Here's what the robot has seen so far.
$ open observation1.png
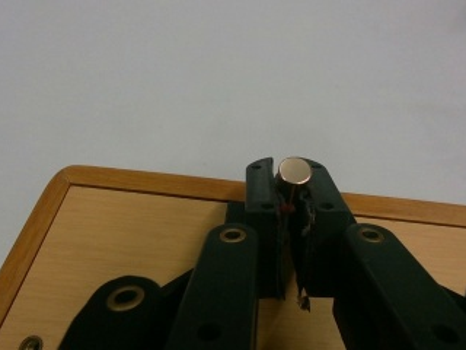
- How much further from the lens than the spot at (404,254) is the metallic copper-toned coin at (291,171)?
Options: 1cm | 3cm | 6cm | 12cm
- 3cm
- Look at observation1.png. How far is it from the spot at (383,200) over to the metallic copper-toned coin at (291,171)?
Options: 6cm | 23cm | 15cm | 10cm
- 6cm
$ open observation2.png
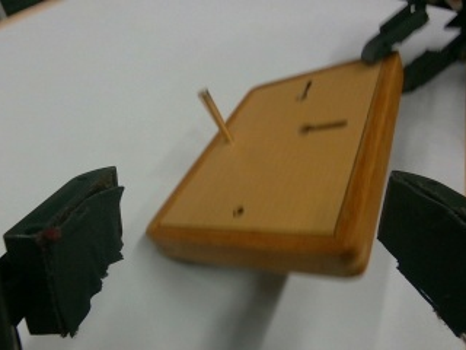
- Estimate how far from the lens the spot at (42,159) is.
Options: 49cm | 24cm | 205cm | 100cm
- 24cm
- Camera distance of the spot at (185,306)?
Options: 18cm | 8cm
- 18cm
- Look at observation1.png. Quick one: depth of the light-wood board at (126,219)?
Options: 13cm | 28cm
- 13cm
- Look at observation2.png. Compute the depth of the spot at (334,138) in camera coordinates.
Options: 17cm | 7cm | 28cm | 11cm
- 17cm
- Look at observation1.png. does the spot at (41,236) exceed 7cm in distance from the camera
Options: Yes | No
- Yes
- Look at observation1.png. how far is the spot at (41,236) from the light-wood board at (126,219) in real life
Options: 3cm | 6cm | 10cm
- 3cm
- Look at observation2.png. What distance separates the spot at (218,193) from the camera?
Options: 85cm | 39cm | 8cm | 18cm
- 18cm
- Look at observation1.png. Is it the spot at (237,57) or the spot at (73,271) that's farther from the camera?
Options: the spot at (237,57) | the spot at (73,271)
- the spot at (237,57)
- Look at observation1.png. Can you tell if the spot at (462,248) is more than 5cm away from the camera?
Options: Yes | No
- Yes
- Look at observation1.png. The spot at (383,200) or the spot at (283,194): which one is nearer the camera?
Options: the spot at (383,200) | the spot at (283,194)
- the spot at (283,194)
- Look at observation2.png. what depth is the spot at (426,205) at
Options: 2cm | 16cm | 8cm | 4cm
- 8cm
